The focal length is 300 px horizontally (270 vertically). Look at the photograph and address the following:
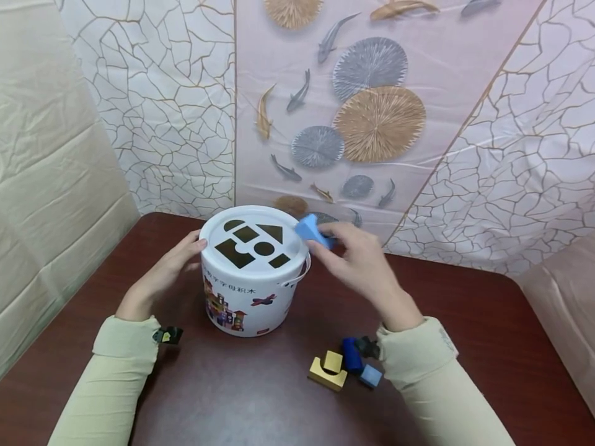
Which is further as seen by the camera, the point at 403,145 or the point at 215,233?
the point at 403,145

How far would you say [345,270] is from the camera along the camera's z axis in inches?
15.53

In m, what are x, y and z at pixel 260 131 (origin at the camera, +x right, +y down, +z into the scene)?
(-0.072, -0.192, 0.563)

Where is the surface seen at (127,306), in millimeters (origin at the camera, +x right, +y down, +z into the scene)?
(-248, 136, 422)

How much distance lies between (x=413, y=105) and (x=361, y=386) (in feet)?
1.758

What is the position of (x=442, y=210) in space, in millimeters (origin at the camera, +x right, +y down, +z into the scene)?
(307, -29, 661)

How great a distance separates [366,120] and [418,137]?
0.099 m

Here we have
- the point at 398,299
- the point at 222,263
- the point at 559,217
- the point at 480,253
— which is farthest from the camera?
the point at 480,253

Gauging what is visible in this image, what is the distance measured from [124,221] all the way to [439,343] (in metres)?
0.729

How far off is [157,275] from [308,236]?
23.3cm

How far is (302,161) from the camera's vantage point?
60.4cm

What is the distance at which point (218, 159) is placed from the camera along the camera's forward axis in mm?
639

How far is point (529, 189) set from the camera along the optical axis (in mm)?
590

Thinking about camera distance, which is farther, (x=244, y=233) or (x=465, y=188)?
(x=465, y=188)

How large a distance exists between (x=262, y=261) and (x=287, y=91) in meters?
0.314

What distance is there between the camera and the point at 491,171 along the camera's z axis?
0.573m

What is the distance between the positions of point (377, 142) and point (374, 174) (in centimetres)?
7.9

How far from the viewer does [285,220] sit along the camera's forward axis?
54.0 cm

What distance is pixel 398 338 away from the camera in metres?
0.366

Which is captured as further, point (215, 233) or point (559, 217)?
point (559, 217)

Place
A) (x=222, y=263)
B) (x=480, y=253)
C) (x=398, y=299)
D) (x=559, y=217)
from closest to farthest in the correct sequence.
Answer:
(x=398, y=299) → (x=222, y=263) → (x=559, y=217) → (x=480, y=253)

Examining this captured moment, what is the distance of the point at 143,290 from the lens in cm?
42.5

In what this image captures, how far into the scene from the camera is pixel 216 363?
526 mm
